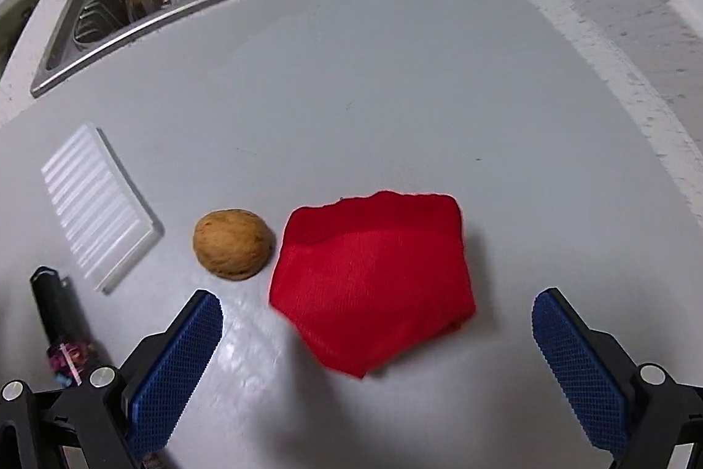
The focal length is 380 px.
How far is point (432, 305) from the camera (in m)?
0.110
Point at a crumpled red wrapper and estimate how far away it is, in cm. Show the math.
Location: (377, 275)
Edges: (270, 304), (467, 266)
Size in pixels = sqrt((467 - 270)**2 + (304 - 266)**2) = 201 px
Physical size ~ 6.3 cm
Depth = focal length * physical size / size in pixels = 380 * 6.3 / 201 = 11.9 cm
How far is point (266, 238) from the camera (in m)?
0.155
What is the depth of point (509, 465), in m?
0.114
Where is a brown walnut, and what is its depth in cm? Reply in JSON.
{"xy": [233, 244], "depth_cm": 14.5}
